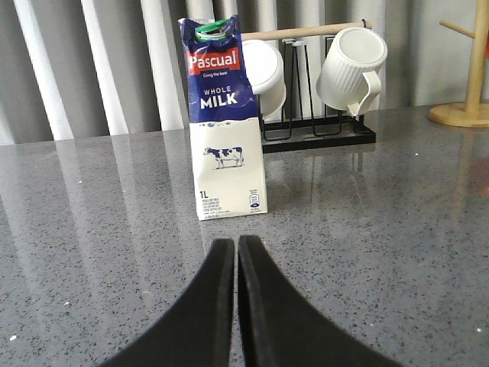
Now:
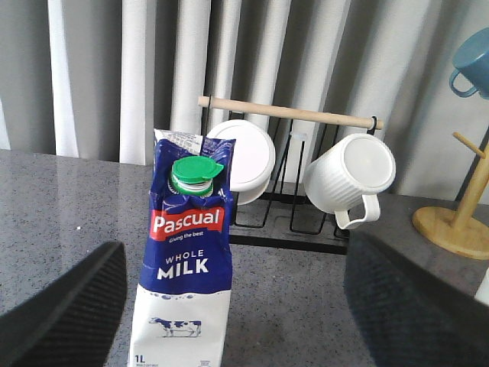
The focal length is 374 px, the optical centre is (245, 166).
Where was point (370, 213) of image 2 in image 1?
[372, 86]
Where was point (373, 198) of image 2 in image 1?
[372, 74]
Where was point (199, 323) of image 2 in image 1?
[240, 149]
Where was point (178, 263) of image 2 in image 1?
[213, 96]
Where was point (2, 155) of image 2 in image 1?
[69, 142]
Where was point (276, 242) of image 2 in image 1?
[303, 144]
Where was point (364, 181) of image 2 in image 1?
[360, 60]
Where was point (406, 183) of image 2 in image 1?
[419, 94]
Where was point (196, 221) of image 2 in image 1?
[220, 63]
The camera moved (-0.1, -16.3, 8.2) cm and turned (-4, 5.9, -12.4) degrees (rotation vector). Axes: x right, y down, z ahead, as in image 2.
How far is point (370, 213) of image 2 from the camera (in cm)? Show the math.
Match in image 1: (372, 86)
Lens distortion: small
Corrected for the turn = (372, 86) rotated by (4, -5.9, 12.4) degrees = (349, 86)
Parallax in y = 86 − 213 = -127 px
Pixels from centre = 86 − 166 = -80 px
Depth = (focal length × move down − pixels from centre × move ahead) ÷ parallax = (374 × (-16.3) − (-80) × 8.2) ÷ (-127) = (-6096.2 − (-656)) ÷ (-127) = -5440.2 ÷ (-127) = 42.8 cm
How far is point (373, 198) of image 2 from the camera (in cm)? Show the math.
Match in image 1: (372, 74)
Lens distortion: small
Corrected for the turn = (372, 74) rotated by (4, -5.9, 12.4) degrees = (351, 75)
Parallax in y = 75 − 198 = -123 px
Pixels from centre = 75 − 166 = -91 px
Depth = (focal length × move down − pixels from centre × move ahead) ÷ parallax = (374 × (-16.3) − (-91) × 8.2) ÷ (-123) = (-6096.2 − (-746.2)) ÷ (-123) = -5350 ÷ (-123) = 43.5 cm
